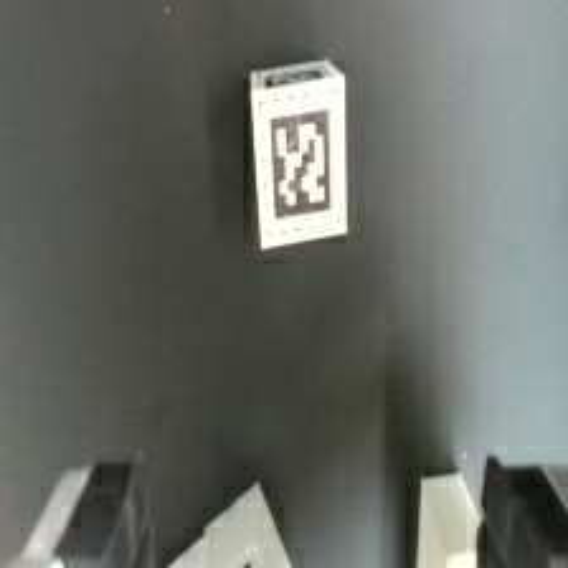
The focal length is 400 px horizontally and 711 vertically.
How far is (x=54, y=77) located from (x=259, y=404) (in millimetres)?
114

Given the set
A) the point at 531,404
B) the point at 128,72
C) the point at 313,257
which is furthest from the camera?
the point at 531,404

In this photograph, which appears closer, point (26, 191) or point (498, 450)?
point (26, 191)

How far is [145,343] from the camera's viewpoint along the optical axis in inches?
7.02

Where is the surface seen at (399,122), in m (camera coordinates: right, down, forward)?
(0.046, -0.037, 0.167)

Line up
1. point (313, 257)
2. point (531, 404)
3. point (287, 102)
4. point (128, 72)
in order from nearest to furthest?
point (287, 102)
point (128, 72)
point (313, 257)
point (531, 404)

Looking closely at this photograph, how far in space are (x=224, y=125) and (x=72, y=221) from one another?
66 millimetres

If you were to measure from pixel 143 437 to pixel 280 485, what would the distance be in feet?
0.220

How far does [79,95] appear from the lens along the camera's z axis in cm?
15.4

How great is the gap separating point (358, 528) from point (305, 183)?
121 mm

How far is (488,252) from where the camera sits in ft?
0.599

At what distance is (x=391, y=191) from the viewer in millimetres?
173

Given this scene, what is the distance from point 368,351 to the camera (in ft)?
0.618

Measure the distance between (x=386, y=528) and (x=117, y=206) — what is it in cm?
15.9

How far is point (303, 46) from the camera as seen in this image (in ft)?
0.516

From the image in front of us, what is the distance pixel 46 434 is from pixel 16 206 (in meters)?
0.061

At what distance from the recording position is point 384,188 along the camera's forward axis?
0.565 ft

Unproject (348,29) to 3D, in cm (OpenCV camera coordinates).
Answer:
(2.4, -5.5, 15.7)

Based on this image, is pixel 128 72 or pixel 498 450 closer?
pixel 128 72

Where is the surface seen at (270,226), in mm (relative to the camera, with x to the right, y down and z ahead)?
(-6, -10, 140)

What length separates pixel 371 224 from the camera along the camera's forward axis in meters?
0.175

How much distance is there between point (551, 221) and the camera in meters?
0.182

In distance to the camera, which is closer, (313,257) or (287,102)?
(287,102)
